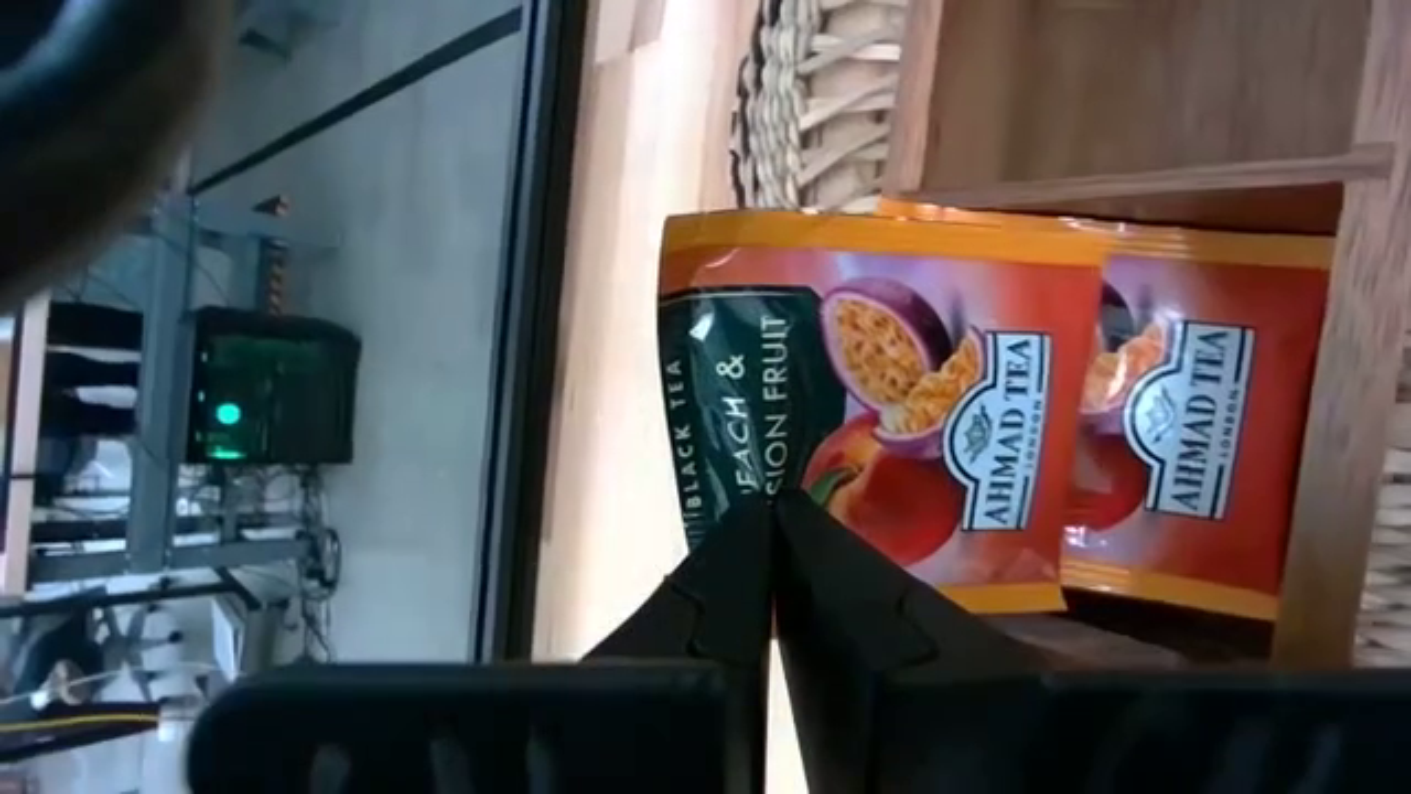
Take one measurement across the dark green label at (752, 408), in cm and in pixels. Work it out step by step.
True size ≈ 2.6 cm
Opposite edges: (669, 421), (842, 396)
Size in pixels = √((842 − 669)² + (421 − 396)²) = 175 px
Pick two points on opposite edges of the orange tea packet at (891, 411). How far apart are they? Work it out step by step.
True size ≈ 6.7 cm
Opposite edges: (664, 394), (1075, 425)
Size in pixels = √((1075 − 664)² + (425 − 394)²) = 412 px
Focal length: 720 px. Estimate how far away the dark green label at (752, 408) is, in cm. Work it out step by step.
Depth = focal length × true size ÷ size in pixels = 720 × 2.6 ÷ 175 = 10.7 cm
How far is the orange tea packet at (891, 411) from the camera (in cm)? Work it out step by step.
Depth = focal length × true size ÷ size in pixels = 720 × 6.7 ÷ 412 = 11.7 cm
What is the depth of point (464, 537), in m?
1.922
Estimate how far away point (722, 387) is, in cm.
10.4
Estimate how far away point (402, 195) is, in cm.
227.2
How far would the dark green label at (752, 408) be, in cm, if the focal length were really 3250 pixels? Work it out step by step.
Depth = focal length × true size ÷ size in pixels = 3250 × 2.6 ÷ 175 = 48.3 cm
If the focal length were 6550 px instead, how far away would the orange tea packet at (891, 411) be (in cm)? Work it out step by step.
Depth = focal length × true size ÷ size in pixels = 6550 × 6.7 ÷ 412 = 106.5 cm
